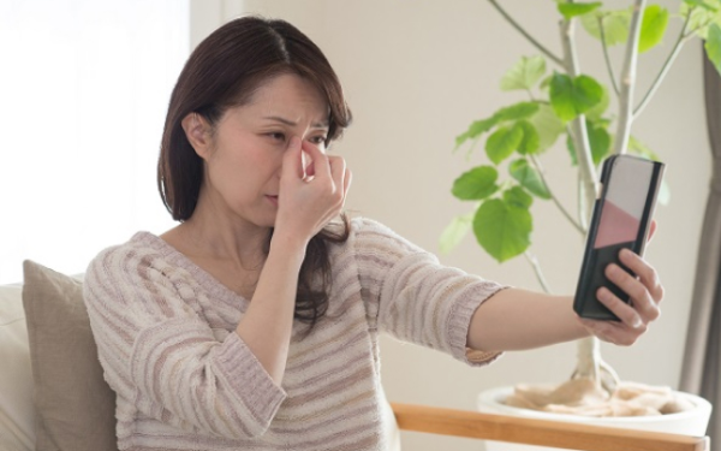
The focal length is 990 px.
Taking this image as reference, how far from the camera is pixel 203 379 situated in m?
1.26

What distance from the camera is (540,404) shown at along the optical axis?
2.43m

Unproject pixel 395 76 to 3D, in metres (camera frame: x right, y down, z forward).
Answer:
(0.13, -0.54, 3.57)

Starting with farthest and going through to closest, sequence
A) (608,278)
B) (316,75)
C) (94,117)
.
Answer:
(94,117), (316,75), (608,278)

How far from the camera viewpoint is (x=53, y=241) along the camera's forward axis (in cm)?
227

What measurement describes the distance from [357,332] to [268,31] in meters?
0.47

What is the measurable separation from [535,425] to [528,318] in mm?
686

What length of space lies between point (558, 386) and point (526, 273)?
3.11 feet

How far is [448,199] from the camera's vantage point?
3539mm

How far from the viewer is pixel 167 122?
4.96ft

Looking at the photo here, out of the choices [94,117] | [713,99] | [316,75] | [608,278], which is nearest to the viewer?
[608,278]

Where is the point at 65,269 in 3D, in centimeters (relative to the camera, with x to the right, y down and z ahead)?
(-69, 10, 231)

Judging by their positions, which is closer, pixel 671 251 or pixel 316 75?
pixel 316 75

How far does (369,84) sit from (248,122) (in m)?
2.22

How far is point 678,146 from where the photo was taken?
3299 millimetres

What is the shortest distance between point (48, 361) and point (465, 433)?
0.89 meters

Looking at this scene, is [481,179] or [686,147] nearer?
[481,179]

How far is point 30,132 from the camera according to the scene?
2.17 meters

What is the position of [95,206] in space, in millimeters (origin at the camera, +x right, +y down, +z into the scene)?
(-647, -47, 2426)

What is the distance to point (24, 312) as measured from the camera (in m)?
1.45

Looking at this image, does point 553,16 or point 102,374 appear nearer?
point 102,374

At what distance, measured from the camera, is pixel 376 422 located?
4.96 feet

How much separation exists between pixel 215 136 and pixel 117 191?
1143mm
